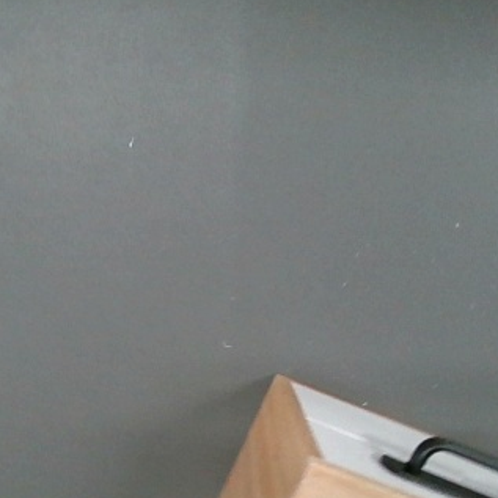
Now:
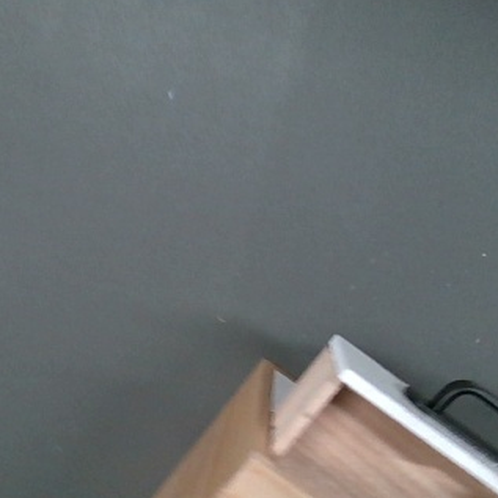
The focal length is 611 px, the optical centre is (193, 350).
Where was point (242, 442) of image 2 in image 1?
[289, 452]
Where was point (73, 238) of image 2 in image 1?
[64, 301]
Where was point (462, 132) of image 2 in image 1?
[410, 118]
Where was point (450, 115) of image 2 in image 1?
[394, 105]
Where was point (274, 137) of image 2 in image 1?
[237, 162]
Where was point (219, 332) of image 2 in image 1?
[227, 359]
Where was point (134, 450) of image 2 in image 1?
[169, 497]
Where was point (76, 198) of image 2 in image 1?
[59, 263]
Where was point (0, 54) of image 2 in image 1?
out of view
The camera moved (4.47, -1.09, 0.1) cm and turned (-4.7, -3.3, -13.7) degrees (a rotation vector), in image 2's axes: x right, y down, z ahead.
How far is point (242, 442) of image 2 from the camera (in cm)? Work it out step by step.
In image 1: (289, 452)
Lens distortion: small
Without the rotation = (289, 452) rotated by (4.7, 3.3, 13.7) degrees = (303, 426)
Shift in x = 303 - 242 = 61 px
Pixels from centre = 303 - 193 = 110 px
Depth = (focal length * move right - pixels from centre * move ahead) / shift = (611 * 4.47 - 110 * 0.1) / 61 = (2731.17 - 11) / 61 = 2720.17 / 61 = 44.6 cm
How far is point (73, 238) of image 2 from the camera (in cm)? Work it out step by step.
In image 1: (64, 301)
Lens distortion: small
Without the rotation = (64, 301) rotated by (4.7, 3.3, 13.7) degrees = (120, 226)
Shift in x = 120 - 73 = 47 px
Pixels from centre = 120 - 193 = -73 px
Depth = (focal length * move right - pixels from centre * move ahead) / shift = (611 * 4.47 - (-73) * 0.1) / 47 = (2731.17 - (-7.3)) / 47 = 2738.47 / 47 = 58.3 cm
